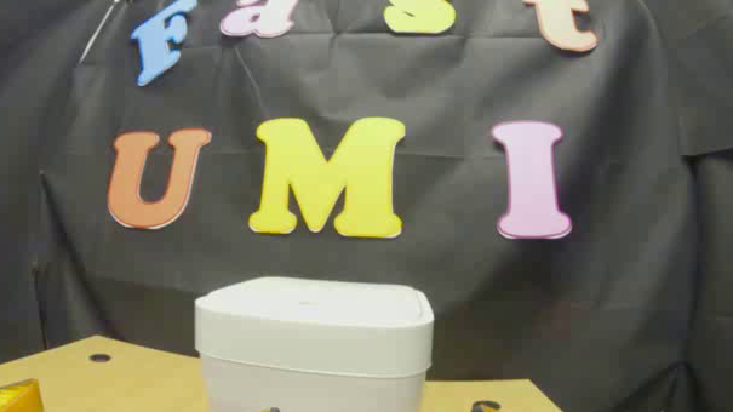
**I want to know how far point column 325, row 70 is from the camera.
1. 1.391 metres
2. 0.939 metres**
2.

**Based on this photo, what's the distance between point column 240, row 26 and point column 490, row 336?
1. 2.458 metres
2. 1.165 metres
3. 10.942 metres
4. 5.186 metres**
2.

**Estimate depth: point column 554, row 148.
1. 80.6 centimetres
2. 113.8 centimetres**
1.

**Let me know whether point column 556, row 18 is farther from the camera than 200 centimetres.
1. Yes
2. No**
2.

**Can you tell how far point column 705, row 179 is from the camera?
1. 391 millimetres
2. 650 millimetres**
2.

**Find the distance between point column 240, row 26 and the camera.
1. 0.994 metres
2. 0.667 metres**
1.

